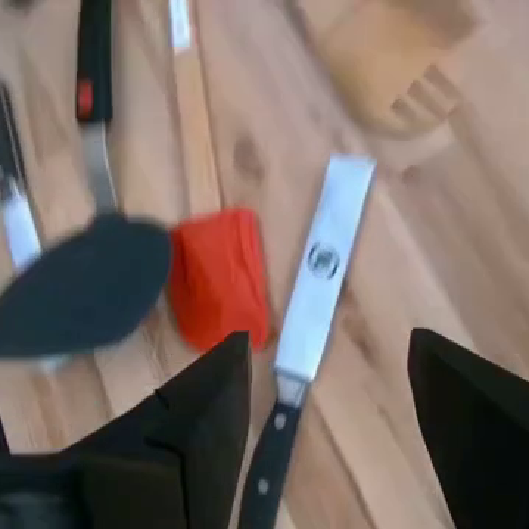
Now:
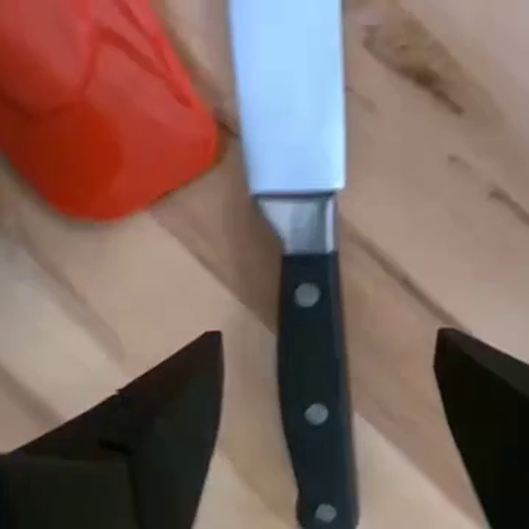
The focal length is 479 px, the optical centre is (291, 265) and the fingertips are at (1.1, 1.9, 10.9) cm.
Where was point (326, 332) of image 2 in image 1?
[283, 443]
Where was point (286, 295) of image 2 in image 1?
[270, 419]
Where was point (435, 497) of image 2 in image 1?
out of view
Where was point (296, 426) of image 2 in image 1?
[250, 491]
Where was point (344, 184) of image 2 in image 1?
[314, 376]
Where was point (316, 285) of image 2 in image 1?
[286, 419]
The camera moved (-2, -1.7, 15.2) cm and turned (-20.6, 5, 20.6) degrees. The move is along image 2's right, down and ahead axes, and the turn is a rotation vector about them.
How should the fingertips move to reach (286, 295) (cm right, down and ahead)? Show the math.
In image 1: (270, 419)
Lens distortion: small
Without the rotation = (270, 419) rotated by (20.6, -5, -20.6) degrees = (254, 250)
Parallax in y = 250 - 295 = -45 px
Pixels from centre = 250 - 265 = -15 px
Depth = (focal length × move down - pixels from centre × move ahead) / parallax = (479 × (-1.7) - (-15) × 15.2) / (-45) = (-814.3 - (-228)) / (-45) = -586.3 / (-45) = 13.0 cm
Right of the camera = (x - centre x) × depth / focal length = (286 - 291) × 13.0 / 479 = -0.1 cm
Down from the camera = (y - centre y) × depth / focal length = (295 - 265) × 13.0 / 479 = 0.8 cm
From the fingertips = (right, down, depth) - fingertips = (-0.1, 0.8, 13.0) - (1.1, 1.9, 10.9) = (-1.2, -1.1, 2.1) cm
Between the fingers? no
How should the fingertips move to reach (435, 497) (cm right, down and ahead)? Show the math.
In image 1: out of view, so can't triangulate
Depth ≈ 15.9 cm
Right of the camera = (x - centre x) × depth / focal length = (435 - 291) × 15.9 / 479 = 4.8 cm
Down from the camera = (y - centre y) × depth / focal length = (497 - 265) × 15.9 / 479 = 7.7 cm
From the fingertips = (right, down, depth) - fingertips = (4.8, 7.7, 15.9) - (1.1, 1.9, 10.9) = (3.7, 5.8, 5.0) cm
Between the fingers? no
